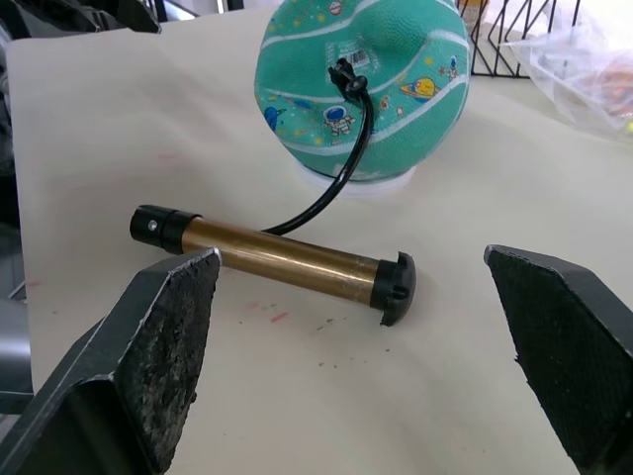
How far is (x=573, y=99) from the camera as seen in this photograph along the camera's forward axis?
415mm

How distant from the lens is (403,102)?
251 mm

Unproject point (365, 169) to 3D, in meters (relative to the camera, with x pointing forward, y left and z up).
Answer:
(0.283, -0.035, 0.046)

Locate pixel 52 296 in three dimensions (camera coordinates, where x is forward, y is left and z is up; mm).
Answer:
(252, 176, -42)

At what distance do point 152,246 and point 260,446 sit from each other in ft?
0.554

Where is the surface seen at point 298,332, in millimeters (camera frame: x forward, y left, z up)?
(227, 12, -59)

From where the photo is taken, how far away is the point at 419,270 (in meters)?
0.263

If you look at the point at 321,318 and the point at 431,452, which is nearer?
the point at 431,452

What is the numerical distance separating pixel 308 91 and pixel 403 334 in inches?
7.78

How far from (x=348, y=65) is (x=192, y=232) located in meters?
0.162

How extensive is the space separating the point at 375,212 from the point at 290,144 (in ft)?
0.281

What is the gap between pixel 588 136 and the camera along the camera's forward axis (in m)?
0.396

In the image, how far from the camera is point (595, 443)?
0.064 m

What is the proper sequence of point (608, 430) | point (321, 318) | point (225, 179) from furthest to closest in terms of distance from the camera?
point (225, 179) > point (321, 318) > point (608, 430)

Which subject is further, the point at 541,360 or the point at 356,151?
the point at 356,151

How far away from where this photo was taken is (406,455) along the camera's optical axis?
16.9 centimetres

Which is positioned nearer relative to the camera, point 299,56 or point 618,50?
point 299,56

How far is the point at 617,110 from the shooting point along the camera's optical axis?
40.6 centimetres

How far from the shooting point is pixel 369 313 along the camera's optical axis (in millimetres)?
237

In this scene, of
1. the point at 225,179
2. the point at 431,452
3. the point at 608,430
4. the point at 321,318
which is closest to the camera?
the point at 608,430

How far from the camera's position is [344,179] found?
249 millimetres

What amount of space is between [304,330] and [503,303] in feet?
0.489

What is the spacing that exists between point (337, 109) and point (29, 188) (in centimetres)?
28.1
